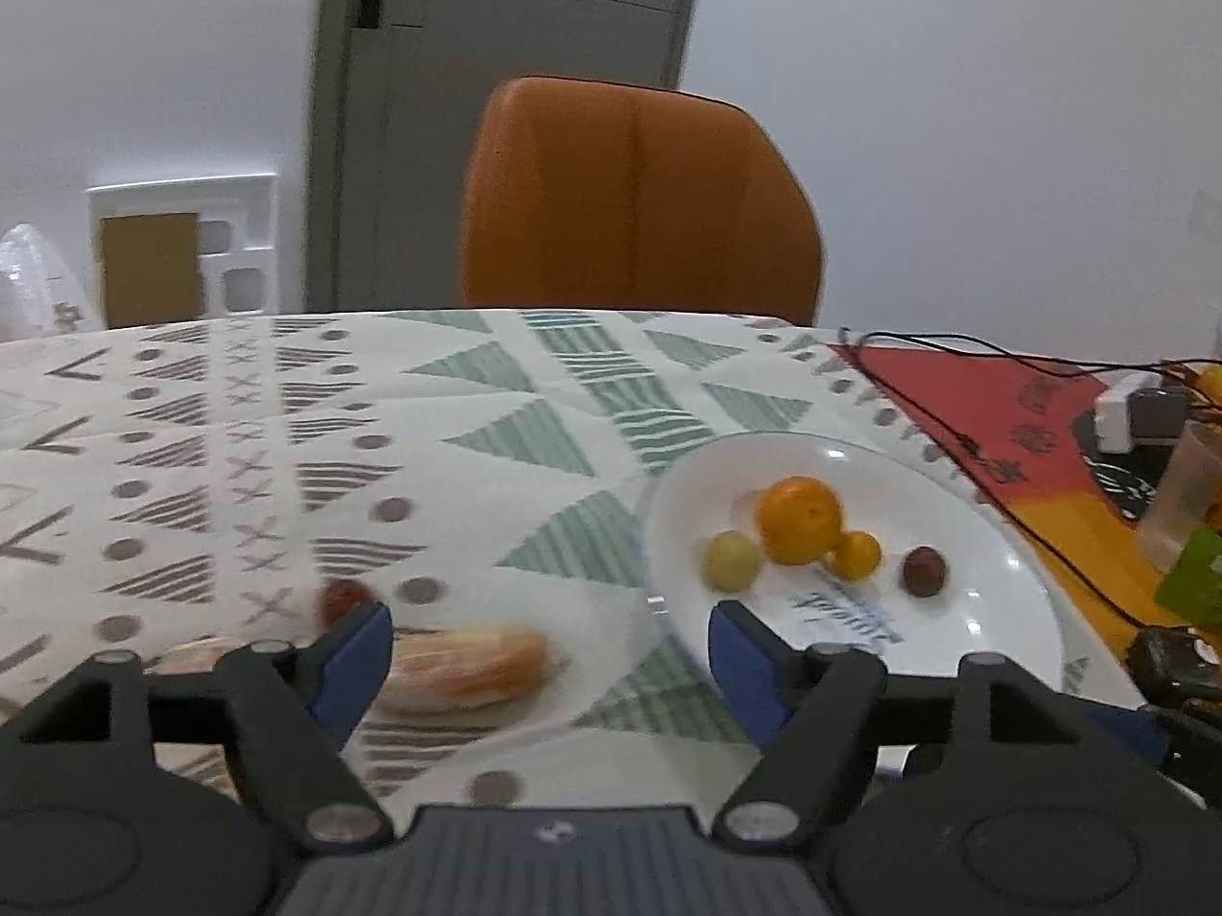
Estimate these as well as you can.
Would 'it's to the right of the peeled pink-orange segment' be a correct hint for locating the small orange fruit located at (858, 555) in this photo?
yes

If the arm reached for the image centre instead of the dark red fruit located at (923, 570), which way would it be off from the dark red fruit located at (923, 570), left or right?
left

On which side should I place a label so it stays clear of the white plate located at (983, 630), left or right?
left

Reading this photo right to left, which comes first, the peeled pink-orange segment or the small orange fruit located at (858, 555)?
the small orange fruit

Seen from the camera, in which direction would pushing the dark red fruit located at (923, 570) sideways first bring it nearer to the yellow-green fruit located at (731, 560): left or right?
left

